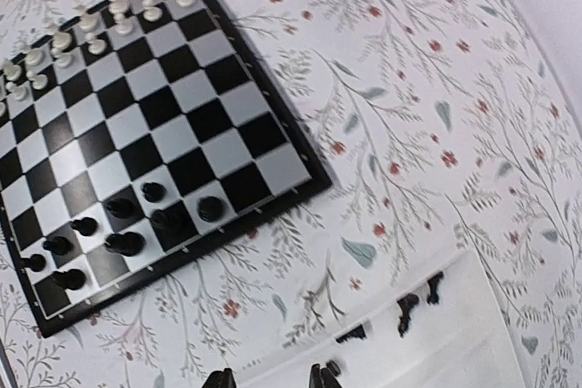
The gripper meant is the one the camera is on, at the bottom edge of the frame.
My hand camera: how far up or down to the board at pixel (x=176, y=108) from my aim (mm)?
48 up

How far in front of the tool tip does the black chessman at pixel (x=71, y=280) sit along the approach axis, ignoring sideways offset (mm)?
128

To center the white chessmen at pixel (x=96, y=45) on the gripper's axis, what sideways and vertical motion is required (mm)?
158 left, 111 up

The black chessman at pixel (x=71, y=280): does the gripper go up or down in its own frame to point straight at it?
down

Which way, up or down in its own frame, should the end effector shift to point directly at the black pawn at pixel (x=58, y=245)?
down

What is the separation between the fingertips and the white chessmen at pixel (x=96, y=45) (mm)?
313

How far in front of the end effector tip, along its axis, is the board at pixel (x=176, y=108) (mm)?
216

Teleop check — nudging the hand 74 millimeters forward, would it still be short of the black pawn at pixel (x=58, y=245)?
Yep.

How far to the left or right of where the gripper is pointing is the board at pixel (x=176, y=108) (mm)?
74 left

